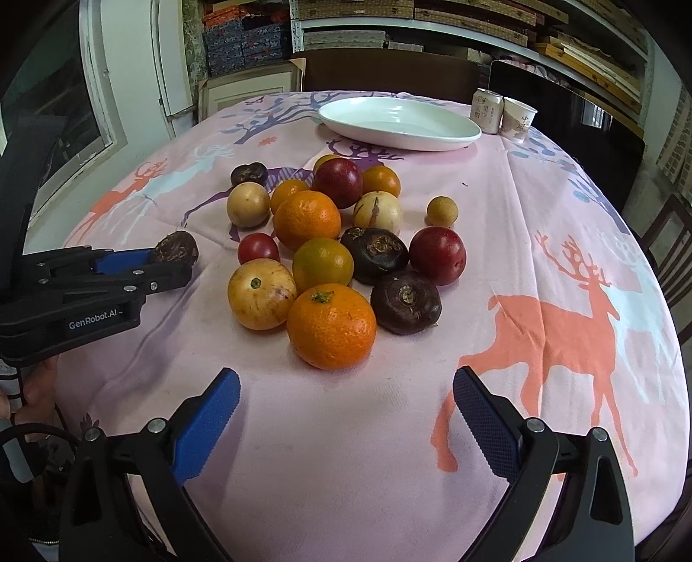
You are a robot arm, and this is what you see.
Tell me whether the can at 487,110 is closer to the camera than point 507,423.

no

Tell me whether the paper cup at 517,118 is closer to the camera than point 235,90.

yes

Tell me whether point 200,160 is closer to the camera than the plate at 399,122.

yes

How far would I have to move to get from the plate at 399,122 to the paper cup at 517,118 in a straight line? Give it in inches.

around 9.5 in

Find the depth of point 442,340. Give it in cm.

around 14.8 cm

